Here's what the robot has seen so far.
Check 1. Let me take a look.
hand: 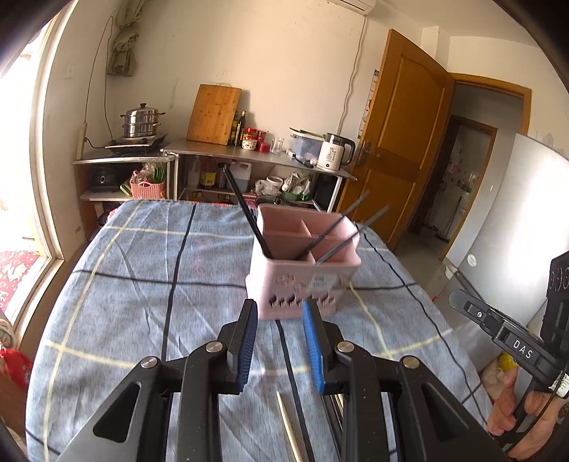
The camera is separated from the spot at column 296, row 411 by 20.5 cm.
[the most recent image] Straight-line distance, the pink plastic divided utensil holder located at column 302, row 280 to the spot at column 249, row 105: 152.1 cm.
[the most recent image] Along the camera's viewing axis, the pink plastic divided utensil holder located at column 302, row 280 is 29.4 cm out.
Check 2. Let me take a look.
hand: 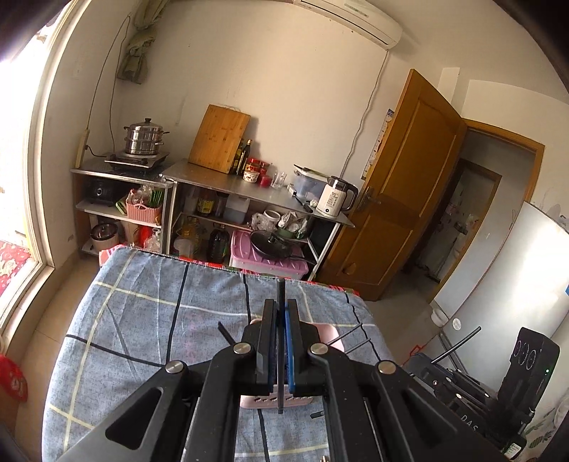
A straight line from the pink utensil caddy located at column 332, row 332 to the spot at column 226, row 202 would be 132.3 cm long.
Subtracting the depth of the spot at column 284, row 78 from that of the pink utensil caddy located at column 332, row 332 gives -84.0 cm.
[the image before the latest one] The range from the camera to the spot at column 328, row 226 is 35.7 cm.
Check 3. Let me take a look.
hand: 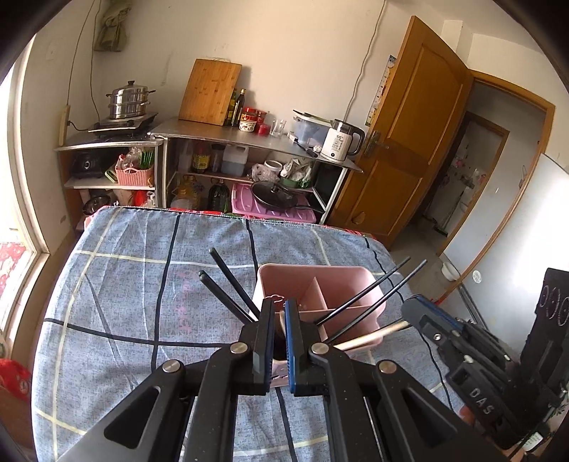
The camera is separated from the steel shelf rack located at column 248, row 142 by 102.3 cm.
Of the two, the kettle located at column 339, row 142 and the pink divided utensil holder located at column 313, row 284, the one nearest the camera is the pink divided utensil holder.
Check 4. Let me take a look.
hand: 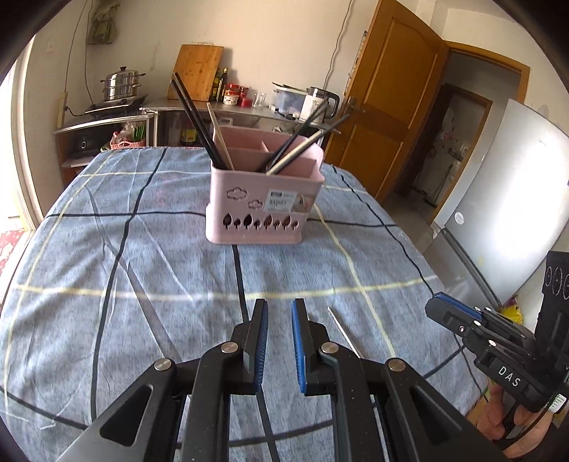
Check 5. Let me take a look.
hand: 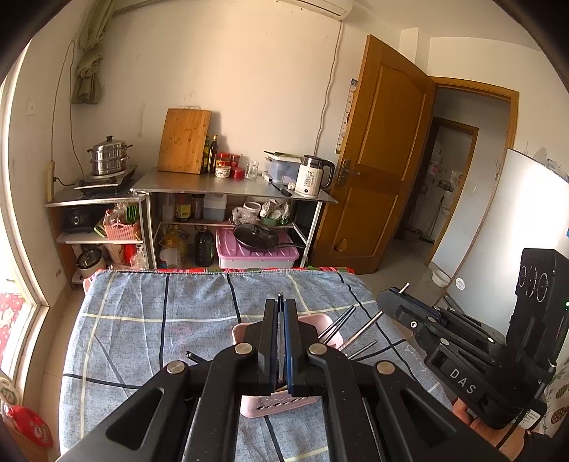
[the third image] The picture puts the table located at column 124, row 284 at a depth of 28.8 cm.
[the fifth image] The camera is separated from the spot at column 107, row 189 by 86.2 cm.
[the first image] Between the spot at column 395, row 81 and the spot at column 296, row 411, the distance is 176.3 cm.
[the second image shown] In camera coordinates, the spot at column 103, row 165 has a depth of 91.1 cm.
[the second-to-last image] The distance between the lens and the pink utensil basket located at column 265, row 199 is 27.2 cm.
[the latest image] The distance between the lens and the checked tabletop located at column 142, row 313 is 38.8 cm.
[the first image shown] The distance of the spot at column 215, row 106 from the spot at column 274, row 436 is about 166.1 cm.
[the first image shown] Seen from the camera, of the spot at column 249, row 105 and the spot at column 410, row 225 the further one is the spot at column 410, row 225.
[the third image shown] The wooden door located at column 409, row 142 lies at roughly 119.9 cm from the camera.
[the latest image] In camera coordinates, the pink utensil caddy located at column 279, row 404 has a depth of 27.9 cm.
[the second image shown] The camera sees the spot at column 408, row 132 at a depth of 115.9 cm.
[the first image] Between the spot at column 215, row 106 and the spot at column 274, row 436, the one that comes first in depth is the spot at column 274, row 436.
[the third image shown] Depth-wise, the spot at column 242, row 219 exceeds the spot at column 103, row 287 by 24.4 cm.
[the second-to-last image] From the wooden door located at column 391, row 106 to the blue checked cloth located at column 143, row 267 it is 175.7 cm.
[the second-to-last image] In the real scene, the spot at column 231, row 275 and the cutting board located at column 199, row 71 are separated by 152.4 cm, point to point.
